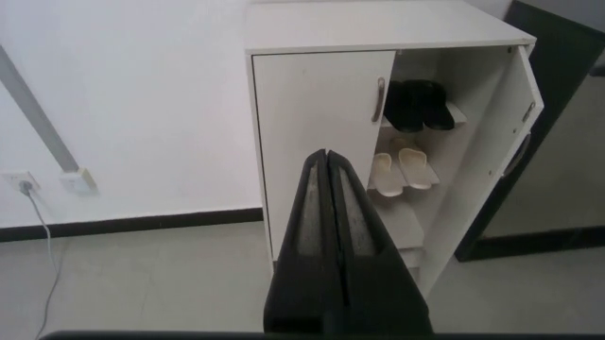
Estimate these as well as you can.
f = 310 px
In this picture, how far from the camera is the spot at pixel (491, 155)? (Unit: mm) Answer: 629 millimetres
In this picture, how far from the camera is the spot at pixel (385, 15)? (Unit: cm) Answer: 59.2 centimetres
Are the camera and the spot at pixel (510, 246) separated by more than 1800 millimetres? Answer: no
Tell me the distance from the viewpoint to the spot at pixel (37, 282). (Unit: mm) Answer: 955 millimetres
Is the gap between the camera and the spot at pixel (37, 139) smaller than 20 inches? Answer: no
